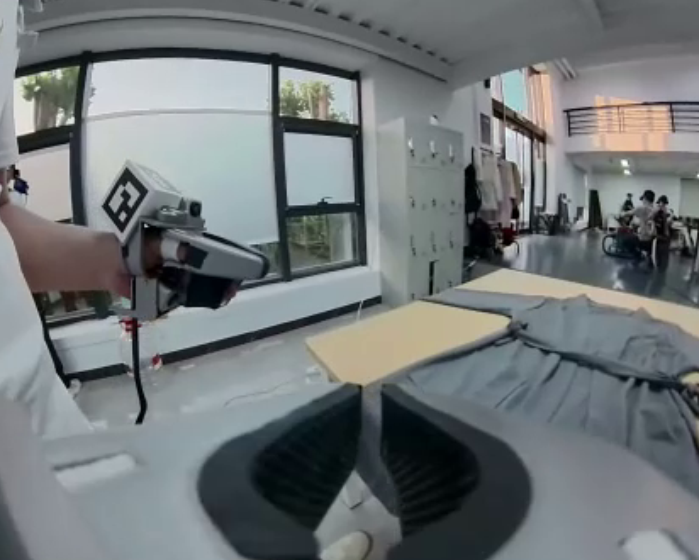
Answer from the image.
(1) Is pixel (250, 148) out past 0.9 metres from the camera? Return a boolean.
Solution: True
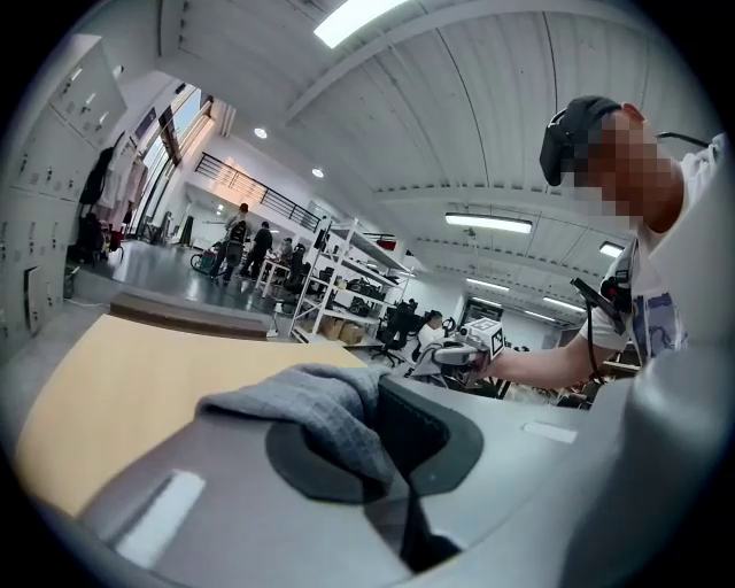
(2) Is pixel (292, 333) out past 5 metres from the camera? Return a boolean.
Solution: False
